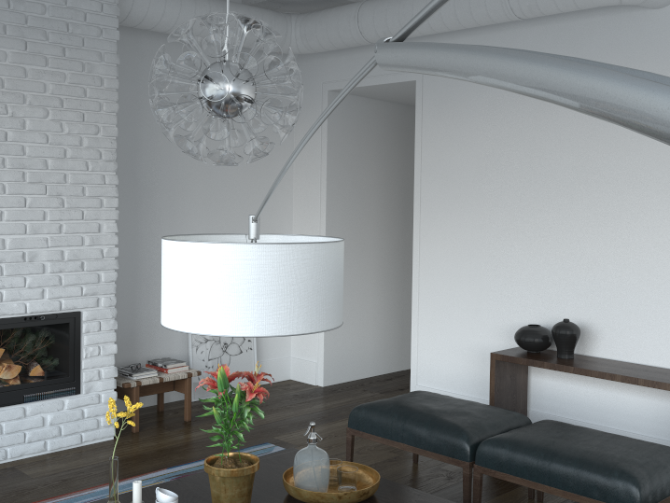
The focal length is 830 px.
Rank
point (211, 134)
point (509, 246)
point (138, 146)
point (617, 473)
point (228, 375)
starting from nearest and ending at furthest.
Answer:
1. point (211, 134)
2. point (228, 375)
3. point (617, 473)
4. point (509, 246)
5. point (138, 146)

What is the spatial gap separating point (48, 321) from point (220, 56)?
2.85 metres

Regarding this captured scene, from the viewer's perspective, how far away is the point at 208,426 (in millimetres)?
5694

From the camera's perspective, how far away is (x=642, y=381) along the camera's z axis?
4443 mm

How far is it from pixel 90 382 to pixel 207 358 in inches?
52.8

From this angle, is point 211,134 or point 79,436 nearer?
point 211,134

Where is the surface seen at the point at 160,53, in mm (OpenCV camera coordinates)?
(-626, -709, 2956)

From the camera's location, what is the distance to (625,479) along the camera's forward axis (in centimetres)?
340

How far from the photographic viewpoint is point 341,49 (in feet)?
21.6

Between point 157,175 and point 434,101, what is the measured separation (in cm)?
211

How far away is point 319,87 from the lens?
6795 mm

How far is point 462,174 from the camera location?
5.78 metres

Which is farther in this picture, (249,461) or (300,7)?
(300,7)

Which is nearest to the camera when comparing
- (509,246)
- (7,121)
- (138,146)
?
(7,121)

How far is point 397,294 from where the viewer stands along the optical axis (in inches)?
294

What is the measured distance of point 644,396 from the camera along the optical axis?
4880 mm

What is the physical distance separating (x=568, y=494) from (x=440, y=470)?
1317mm

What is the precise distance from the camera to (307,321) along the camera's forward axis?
1.82 metres

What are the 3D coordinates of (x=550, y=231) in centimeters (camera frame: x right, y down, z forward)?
(138, -13, 529)

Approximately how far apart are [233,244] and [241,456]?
65.7 inches

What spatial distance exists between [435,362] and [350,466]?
2.76 m

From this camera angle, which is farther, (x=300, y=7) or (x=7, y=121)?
(x=300, y=7)

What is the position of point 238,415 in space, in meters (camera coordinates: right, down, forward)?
(-0.35, 0.59, 3.02)
